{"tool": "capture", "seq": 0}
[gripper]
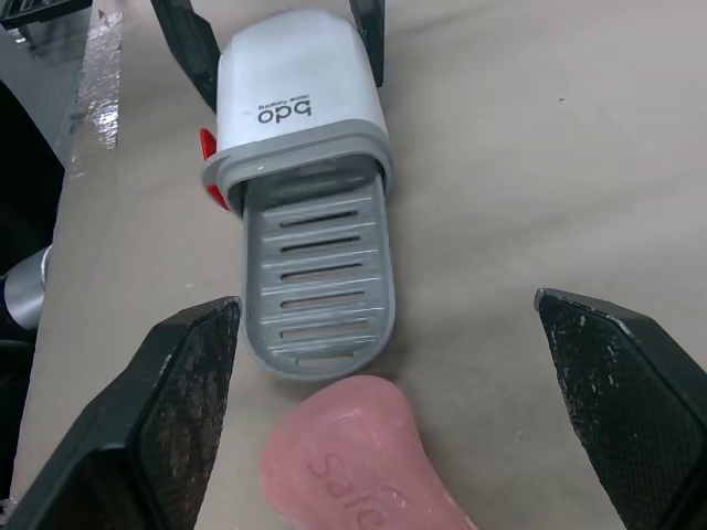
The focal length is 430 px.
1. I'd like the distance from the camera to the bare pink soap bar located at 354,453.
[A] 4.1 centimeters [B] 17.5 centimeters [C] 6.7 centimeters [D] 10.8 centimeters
[D] 10.8 centimeters
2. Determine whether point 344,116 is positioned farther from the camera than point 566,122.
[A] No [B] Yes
[A] No
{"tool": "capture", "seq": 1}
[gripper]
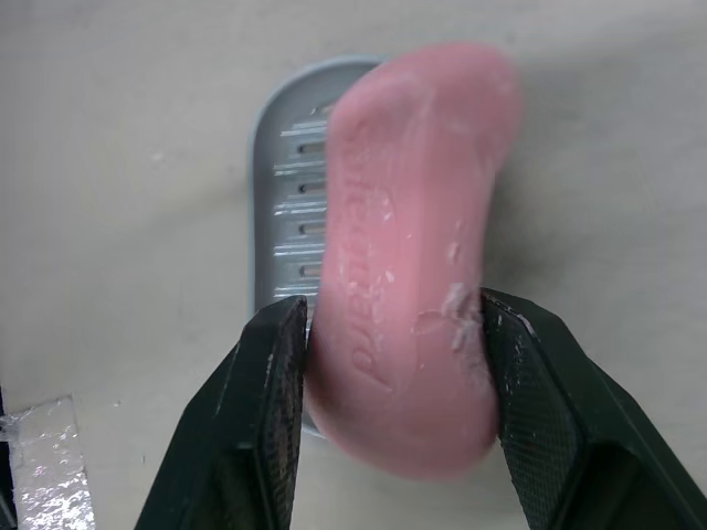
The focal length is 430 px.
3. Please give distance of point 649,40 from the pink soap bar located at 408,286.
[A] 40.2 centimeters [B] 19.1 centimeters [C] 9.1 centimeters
[C] 9.1 centimeters
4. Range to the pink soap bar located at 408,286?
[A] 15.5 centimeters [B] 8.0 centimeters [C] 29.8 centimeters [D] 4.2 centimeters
[B] 8.0 centimeters
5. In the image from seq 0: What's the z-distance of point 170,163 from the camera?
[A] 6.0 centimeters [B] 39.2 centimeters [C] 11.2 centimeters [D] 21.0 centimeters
[D] 21.0 centimeters
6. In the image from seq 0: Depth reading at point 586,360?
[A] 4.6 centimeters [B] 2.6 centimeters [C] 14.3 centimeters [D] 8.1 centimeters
[D] 8.1 centimeters
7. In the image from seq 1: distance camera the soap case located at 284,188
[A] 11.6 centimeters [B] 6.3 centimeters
[A] 11.6 centimeters
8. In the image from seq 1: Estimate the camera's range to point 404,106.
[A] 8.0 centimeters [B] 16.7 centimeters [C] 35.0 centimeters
[A] 8.0 centimeters
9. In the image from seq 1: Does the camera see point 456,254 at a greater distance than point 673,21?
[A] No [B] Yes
[A] No
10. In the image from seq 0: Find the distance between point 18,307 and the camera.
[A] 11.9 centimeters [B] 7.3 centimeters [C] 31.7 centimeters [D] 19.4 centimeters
[C] 31.7 centimeters
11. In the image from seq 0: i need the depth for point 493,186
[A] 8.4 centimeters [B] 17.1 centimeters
[B] 17.1 centimeters
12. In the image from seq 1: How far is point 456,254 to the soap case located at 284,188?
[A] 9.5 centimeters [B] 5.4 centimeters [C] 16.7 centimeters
[B] 5.4 centimeters
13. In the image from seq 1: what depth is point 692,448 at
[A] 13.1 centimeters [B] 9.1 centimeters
[B] 9.1 centimeters
